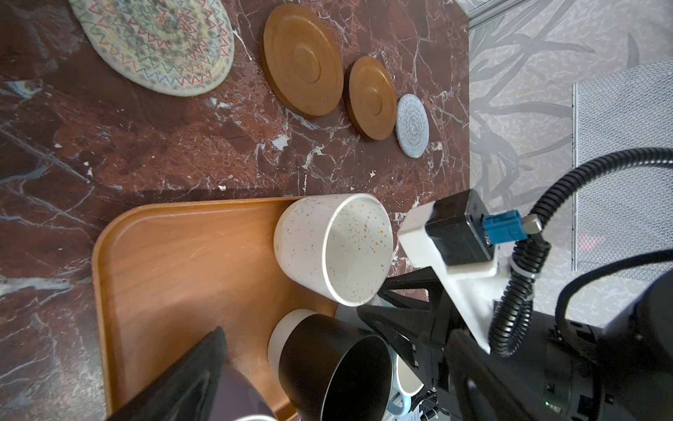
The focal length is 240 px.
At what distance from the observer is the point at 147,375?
181mm

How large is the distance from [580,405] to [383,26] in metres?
0.453

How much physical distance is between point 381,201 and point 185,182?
26.9 centimetres

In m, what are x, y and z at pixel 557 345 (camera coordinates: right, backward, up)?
(0.133, -0.141, -0.076)

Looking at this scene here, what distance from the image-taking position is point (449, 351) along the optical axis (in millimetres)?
93

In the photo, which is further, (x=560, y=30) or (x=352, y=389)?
(x=560, y=30)

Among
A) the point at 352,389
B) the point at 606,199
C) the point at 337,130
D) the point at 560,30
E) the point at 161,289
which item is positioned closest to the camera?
the point at 161,289

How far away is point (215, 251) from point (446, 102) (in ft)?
1.793

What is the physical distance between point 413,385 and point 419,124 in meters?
0.382

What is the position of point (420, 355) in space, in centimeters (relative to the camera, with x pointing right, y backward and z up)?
(6.4, -18.0, -10.4)

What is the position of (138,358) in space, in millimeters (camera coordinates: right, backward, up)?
(-148, -177, -104)

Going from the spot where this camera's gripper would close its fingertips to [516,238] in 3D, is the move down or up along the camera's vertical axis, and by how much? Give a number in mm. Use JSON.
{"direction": "up", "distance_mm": 37}

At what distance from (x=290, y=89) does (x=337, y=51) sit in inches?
3.72

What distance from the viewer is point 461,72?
588 millimetres

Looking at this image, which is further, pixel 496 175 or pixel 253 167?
pixel 496 175

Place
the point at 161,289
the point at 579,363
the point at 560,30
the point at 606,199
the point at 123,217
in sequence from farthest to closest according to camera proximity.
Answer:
the point at 560,30 > the point at 606,199 > the point at 161,289 > the point at 123,217 > the point at 579,363

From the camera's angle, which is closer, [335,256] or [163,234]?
[163,234]

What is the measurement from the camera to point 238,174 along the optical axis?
229mm

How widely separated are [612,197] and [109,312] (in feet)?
2.651

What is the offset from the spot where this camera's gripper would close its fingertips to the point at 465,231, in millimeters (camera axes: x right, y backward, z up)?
(67, -26, 40)

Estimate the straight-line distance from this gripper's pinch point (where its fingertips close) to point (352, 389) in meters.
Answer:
0.184

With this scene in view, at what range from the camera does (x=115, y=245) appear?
0.551 feet

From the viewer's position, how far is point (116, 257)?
16.9 cm

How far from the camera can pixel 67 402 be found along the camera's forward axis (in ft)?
0.510

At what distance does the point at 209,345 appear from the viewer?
0.084 meters

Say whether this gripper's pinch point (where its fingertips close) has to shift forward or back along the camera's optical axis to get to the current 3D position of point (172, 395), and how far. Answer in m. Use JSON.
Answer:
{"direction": "back", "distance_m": 0.028}

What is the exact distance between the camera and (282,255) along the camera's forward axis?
213 mm
